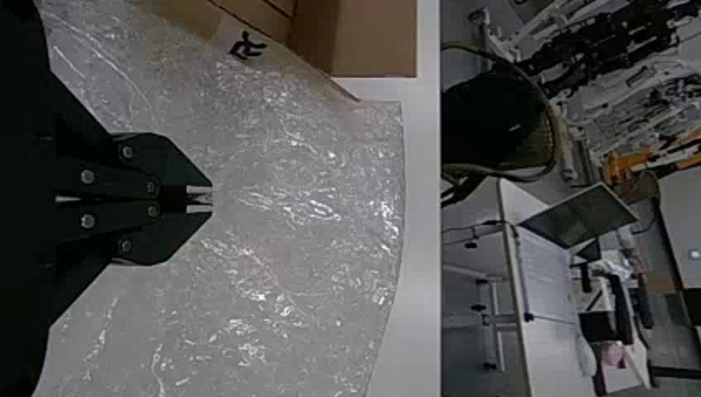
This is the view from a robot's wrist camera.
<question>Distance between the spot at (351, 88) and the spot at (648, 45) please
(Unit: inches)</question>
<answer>118.3 inches.</answer>
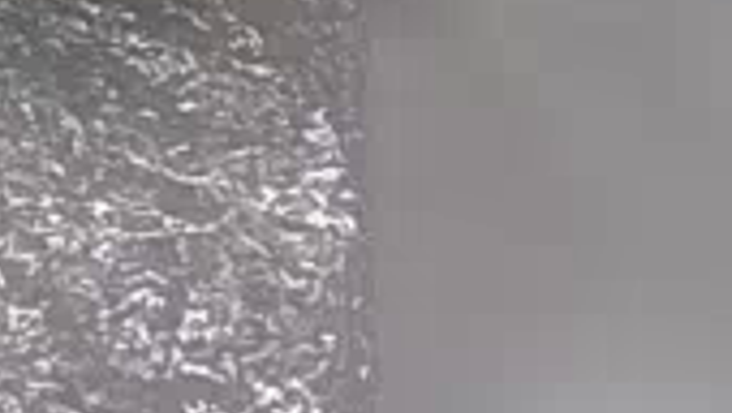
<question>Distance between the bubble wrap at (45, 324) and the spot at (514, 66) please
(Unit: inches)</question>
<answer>8.2 inches.</answer>
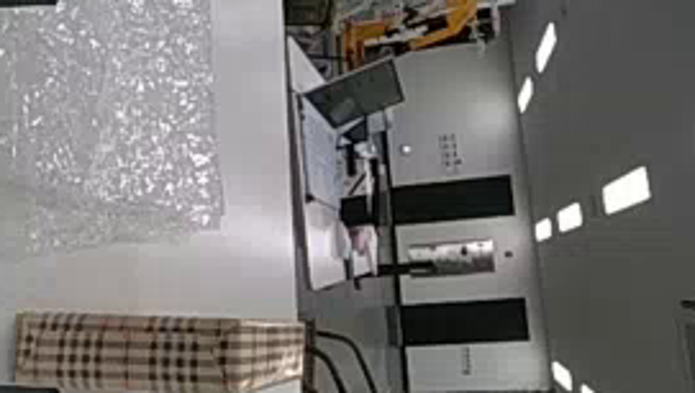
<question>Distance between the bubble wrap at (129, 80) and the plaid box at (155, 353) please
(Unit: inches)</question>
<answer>6.8 inches.</answer>
